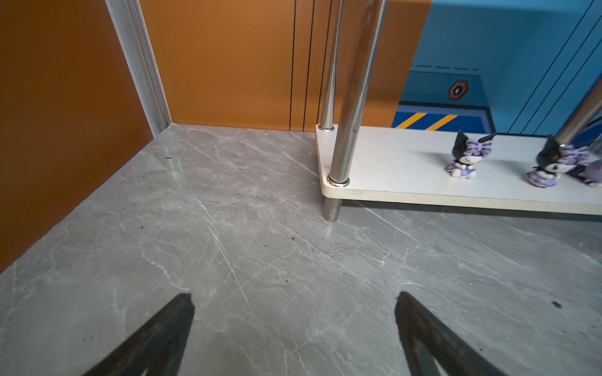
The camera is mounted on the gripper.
The spot at [283, 298] nearer to the lens than the spot at [253, 222]? Write 1 for yes and 0 for no.
1
Need to know how much deeper the spot at [77, 132] is than the spot at [73, 258].
11.2 centimeters
Taking the spot at [435, 353] as the reference, how far behind it is the spot at [536, 310] in depth?
16.1 centimeters
Work out how far the spot at [295, 340] is from the camera's viewpoint.
19.8 centimeters
